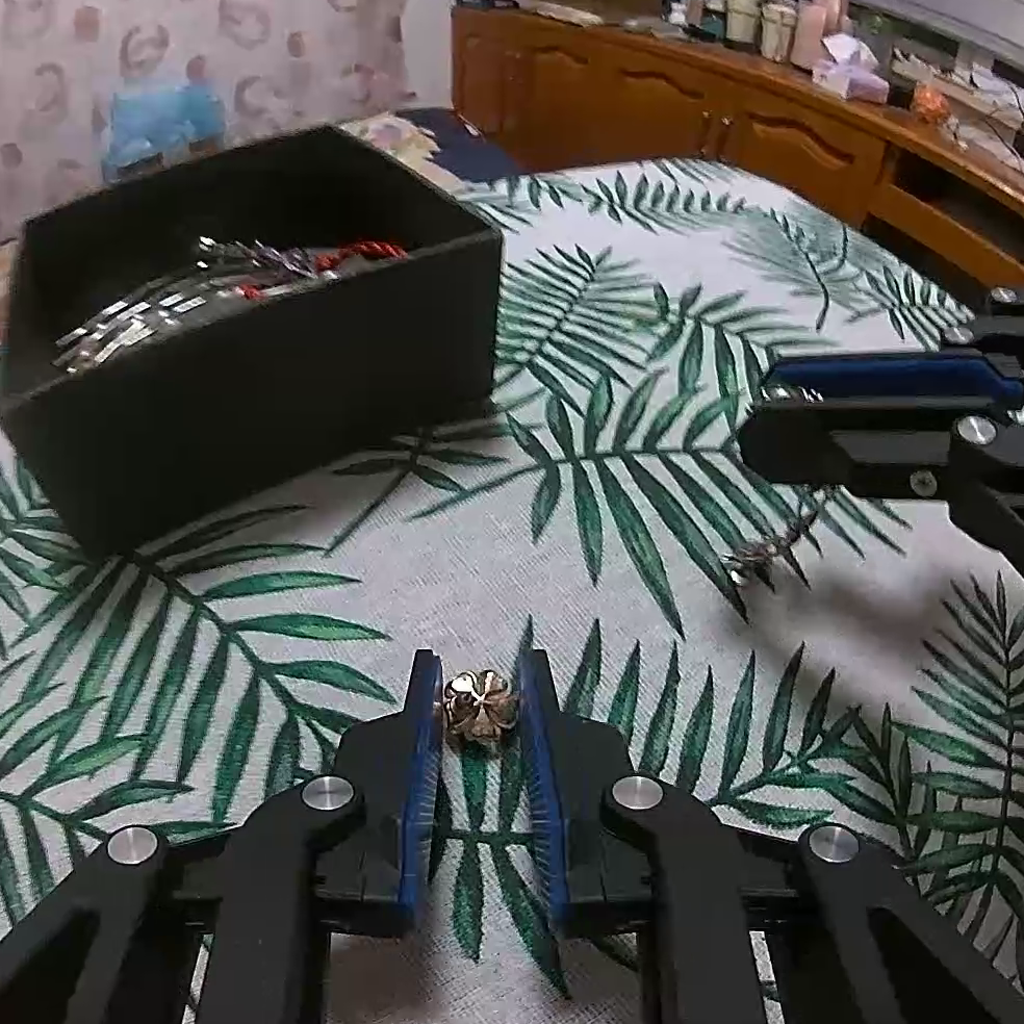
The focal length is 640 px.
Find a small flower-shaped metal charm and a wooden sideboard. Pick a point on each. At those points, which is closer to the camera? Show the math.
Small flower-shaped metal charm: at (480, 702), depth ≈ 12.8 cm
Wooden sideboard: at (555, 92), depth ≈ 149.2 cm
Comparison: 12.8 < 149.2
Closer: small flower-shaped metal charm
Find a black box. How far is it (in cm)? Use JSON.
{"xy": [190, 420], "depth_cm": 13.7}
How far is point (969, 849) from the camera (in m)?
0.105
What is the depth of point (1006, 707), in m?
0.128
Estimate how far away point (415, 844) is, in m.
0.074
